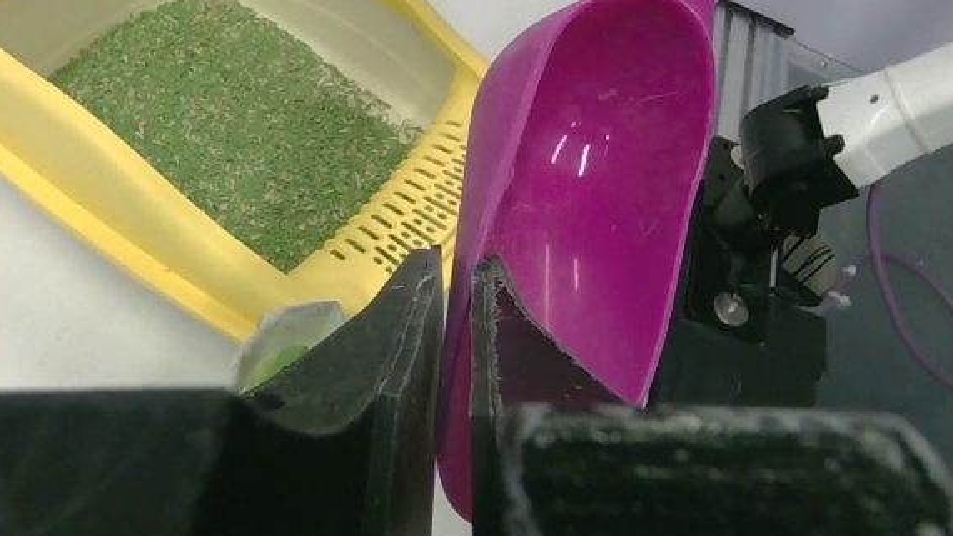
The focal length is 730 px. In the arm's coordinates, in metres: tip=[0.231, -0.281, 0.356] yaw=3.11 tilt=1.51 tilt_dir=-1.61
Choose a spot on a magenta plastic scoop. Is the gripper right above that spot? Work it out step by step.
Magenta plastic scoop: at (596, 99)
Spot straight below the gripper: (462, 261)
Offset right in the picture ≈ 0.031 m
Offset up in the picture ≈ 0.049 m
Picture right, in the arm's axes = (cos(yaw), sin(yaw)) = (cos(3.11), sin(3.11)) = (-1.000, 0.032)
Picture up, in the arm's axes = (-sin(yaw), cos(yaw)) = (-0.032, -1.000)
Move = offset right × picture right + offset up × picture up = 0.031 × (-1.000, 0.032) + 0.049 × (-0.032, -1.000) = (-0.033, -0.048) m
New position = tip + move = (0.231, -0.281) + (-0.033, -0.048) = (0.198, -0.329) m
Distance to move = √((-0.033)² + (-0.048)²) = 0.058 m
Lined up (within 0.02 m)? 0.058 ≥ 0.02, so no
